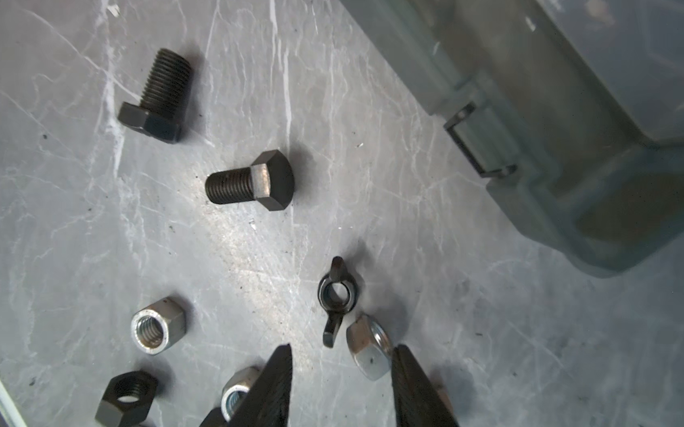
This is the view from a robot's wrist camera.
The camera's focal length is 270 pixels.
Relative to the camera, the silver nut at (x=367, y=353) sits at a depth of 5in.
The z-distance from the camera to the black wing nut at (x=335, y=294) is 6in.
In camera coordinates, the point at (x=387, y=153) has a depth of 5in.
Seen from the camera, the point at (x=97, y=346) lies at a depth of 7in.
The additional distance from the camera to the point at (x=45, y=211), beyond the point at (x=255, y=417), is 4in.
The estimated distance from the point at (x=387, y=153) to the silver nut at (x=367, y=353) is 3in.
Checking the point at (x=611, y=83) against the point at (x=119, y=332), the one with less depth is the point at (x=611, y=83).
